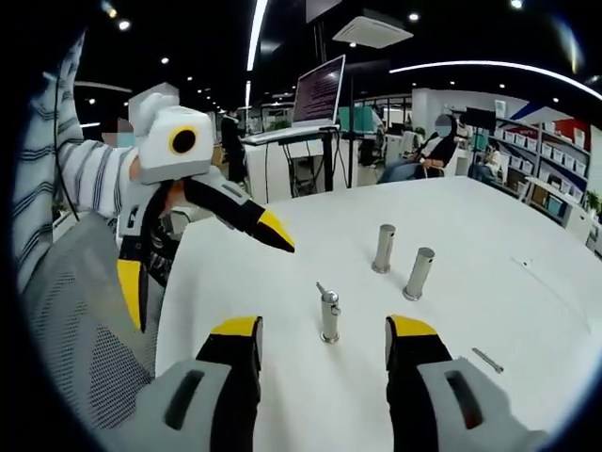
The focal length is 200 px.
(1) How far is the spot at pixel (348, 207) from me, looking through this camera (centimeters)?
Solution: Roughly 44.6 centimeters.
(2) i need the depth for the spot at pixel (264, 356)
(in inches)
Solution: Roughly 6.3 inches.
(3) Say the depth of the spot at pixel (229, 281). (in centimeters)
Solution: Roughly 25.5 centimeters.
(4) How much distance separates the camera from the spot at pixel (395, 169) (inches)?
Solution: Roughly 75.0 inches.
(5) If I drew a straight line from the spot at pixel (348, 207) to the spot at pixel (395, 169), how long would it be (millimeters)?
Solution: Roughly 1760 millimeters.
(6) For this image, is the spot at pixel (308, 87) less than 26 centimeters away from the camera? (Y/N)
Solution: N.
